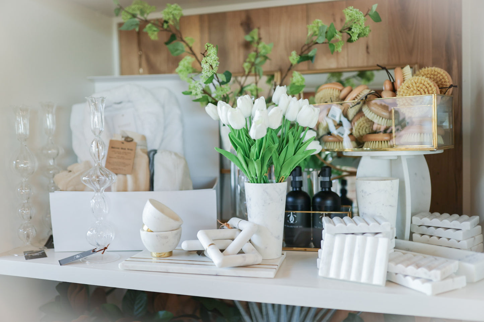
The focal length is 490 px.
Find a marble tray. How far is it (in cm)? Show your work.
Position in the image: (199, 265)
Endpoints: (120, 262), (277, 270)
Apparent size = √((277 − 120)² + (270 − 262)²) = 157 px
Actual size ≈ 32.1 cm
Depth = focal length × actual size ÷ apparent size = 490 × 32.1 ÷ 157 = 100.2 cm
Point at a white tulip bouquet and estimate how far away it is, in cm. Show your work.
Position in the image: (268, 133)
Endpoints: (210, 116), (320, 145)
Apparent size = √((320 − 210)² + (145 − 116)²) = 114 px
Actual size ≈ 24.4 cm
Depth = focal length × actual size ÷ apparent size = 490 × 24.4 ÷ 114 = 104.9 cm
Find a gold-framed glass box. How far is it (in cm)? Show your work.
Position in the image: (400, 122)
Endpoints: (320, 118), (452, 122)
Apparent size = √((452 − 320)² + (122 − 118)²) = 132 px
Actual size ≈ 29.1 cm
Depth = focal length × actual size ÷ apparent size = 490 × 29.1 ÷ 132 = 108.0 cm
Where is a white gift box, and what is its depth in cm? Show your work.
Position in the image: (129, 214)
Endpoints: (53, 224), (215, 204)
Apparent size = √((215 − 53)² + (224 − 204)²) = 163 px
Actual size ≈ 38.1 cm
Depth = focal length × actual size ÷ apparent size = 490 × 38.1 ÷ 163 = 114.5 cm
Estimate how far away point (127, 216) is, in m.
1.133
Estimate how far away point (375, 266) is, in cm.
91.2
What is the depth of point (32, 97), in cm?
123.5
